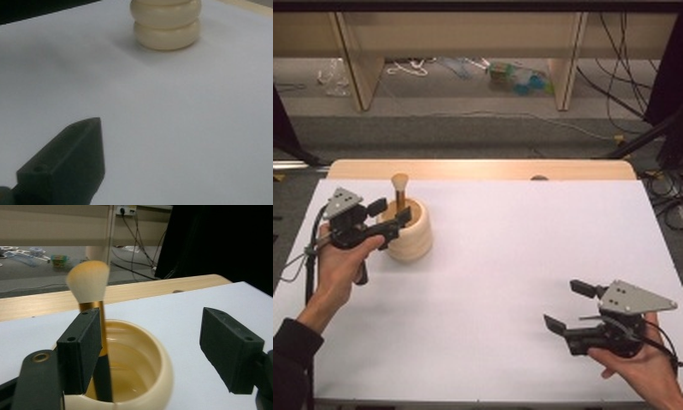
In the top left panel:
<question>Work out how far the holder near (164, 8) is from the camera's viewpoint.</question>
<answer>Depth: 0.360 meters.</answer>
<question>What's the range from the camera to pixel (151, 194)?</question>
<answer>About 0.216 meters from the camera.</answer>
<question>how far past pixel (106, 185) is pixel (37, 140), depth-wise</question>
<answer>My estimate is 0.056 meters.</answer>
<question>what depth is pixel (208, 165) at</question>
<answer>Somewhere near 0.229 meters.</answer>
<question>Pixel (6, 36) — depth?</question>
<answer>Estimated at 0.499 meters.</answer>
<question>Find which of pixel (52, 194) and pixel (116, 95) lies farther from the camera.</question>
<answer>Pixel (116, 95) is further.</answer>
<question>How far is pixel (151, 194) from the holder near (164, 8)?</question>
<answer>I get 0.248 meters.</answer>
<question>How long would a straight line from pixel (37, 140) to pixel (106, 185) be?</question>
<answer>Best guess: 0.097 meters.</answer>
